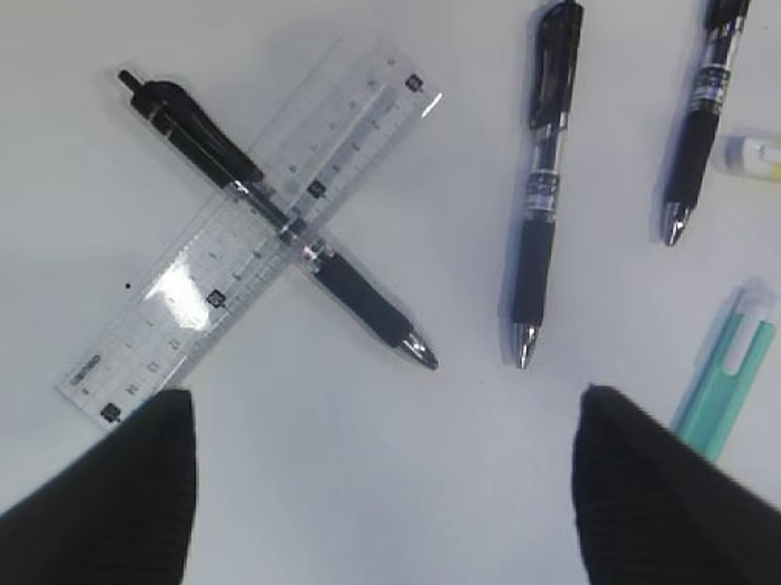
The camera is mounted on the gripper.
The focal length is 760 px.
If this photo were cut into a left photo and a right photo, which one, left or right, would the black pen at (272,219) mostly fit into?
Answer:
left
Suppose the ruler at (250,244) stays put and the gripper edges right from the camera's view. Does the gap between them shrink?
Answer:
no
